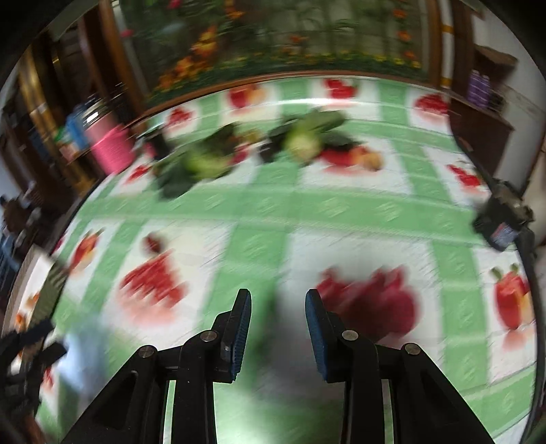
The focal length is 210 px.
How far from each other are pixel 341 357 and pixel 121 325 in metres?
0.21

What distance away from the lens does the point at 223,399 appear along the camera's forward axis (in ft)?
0.39

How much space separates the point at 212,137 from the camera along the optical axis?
10.88 inches

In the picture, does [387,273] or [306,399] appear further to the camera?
[387,273]

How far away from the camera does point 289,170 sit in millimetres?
253

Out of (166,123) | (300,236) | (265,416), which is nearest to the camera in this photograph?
(265,416)

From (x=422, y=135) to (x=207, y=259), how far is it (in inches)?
15.90

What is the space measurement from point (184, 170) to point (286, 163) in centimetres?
13.6

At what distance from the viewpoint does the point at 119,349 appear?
146 millimetres

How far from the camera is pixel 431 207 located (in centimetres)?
18.6

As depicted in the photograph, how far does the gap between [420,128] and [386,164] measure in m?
0.18

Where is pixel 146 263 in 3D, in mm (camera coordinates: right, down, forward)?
(-143, 22, 203)

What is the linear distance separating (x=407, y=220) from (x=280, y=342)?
0.17 metres

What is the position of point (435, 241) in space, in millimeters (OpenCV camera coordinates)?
(157, -2, 162)

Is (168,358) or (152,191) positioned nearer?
(168,358)

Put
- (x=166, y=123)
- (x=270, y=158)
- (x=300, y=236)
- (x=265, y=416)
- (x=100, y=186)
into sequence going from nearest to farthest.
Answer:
(x=265, y=416)
(x=300, y=236)
(x=270, y=158)
(x=100, y=186)
(x=166, y=123)

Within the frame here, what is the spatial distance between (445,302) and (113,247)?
1.260ft

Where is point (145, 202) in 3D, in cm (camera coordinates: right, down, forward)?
(-19.8, -6.2, 27.5)

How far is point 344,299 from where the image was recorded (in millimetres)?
151

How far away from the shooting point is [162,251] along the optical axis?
0.21 meters

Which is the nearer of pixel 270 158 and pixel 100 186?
pixel 270 158

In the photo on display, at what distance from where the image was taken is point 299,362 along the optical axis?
12.9 cm

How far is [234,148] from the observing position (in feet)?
0.98
